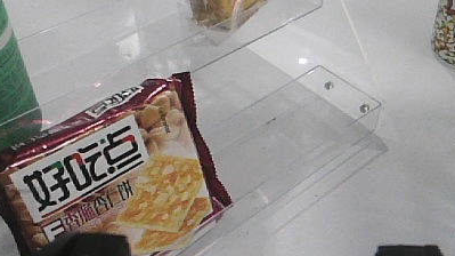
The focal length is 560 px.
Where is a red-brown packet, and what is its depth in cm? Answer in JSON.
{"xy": [126, 168], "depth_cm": 35.4}
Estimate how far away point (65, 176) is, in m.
0.330
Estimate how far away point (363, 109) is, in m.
0.537
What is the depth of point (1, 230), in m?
0.438
